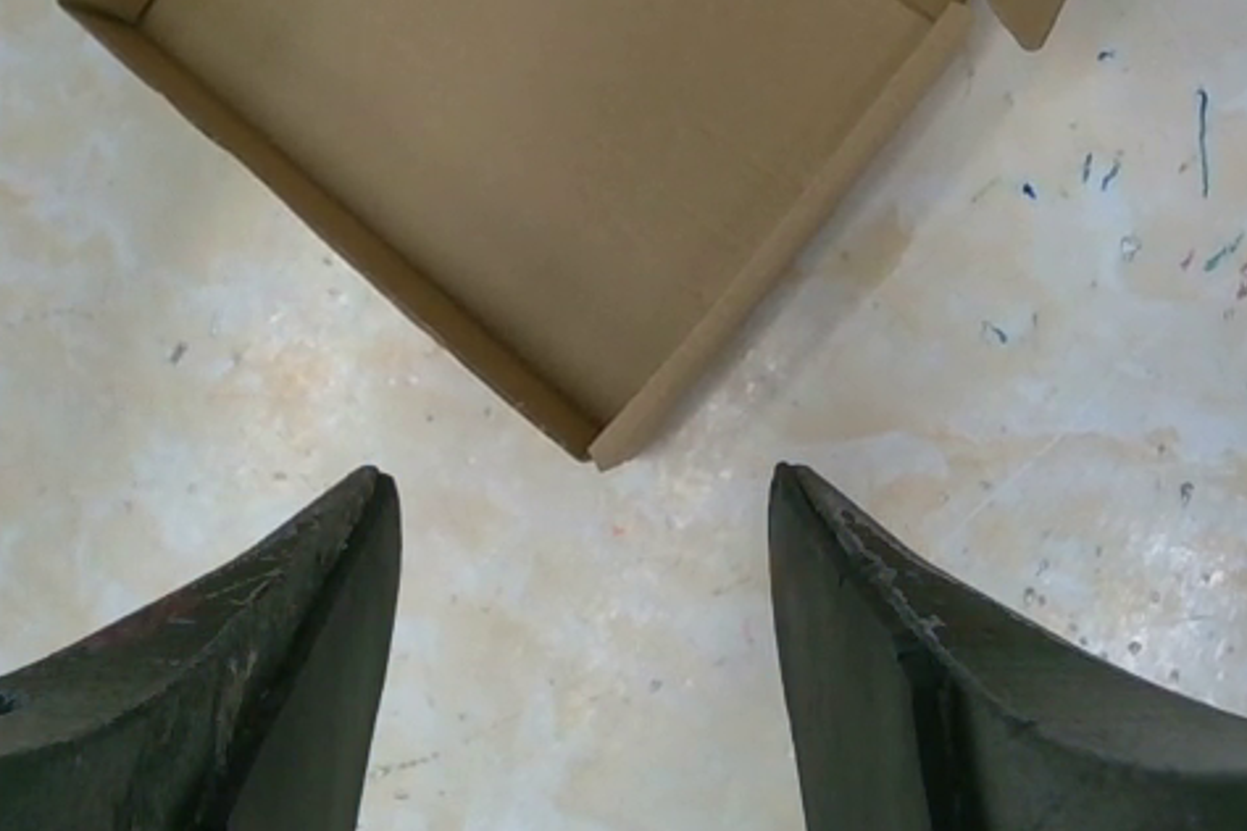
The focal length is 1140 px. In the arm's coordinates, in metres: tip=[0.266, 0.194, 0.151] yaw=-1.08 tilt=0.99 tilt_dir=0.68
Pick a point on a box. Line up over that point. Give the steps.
Box: at (551, 90)
Spot straight below the gripper: (742, 469)
Offset right in the image ~ -0.049 m
Offset up in the image ~ 0.098 m
Image right, in the arm's axes = (cos(yaw), sin(yaw)) = (cos(-1.08), sin(-1.08)) = (0.471, -0.882)
Image up, in the arm's axes = (-sin(yaw), cos(yaw)) = (0.882, 0.471)
Move = offset right * image right + offset up * image up = -0.049 * (0.471, -0.882) + 0.098 * (0.882, 0.471) = (0.063, 0.089) m
New position = tip + move = (0.266, 0.194) + (0.063, 0.089) = (0.329, 0.283) m
Length of the move = sqrt(0.063**2 + 0.089**2) = 0.109 m
Lined up before moving (within 0.02 m)? 0.109 >= 0.02, so no
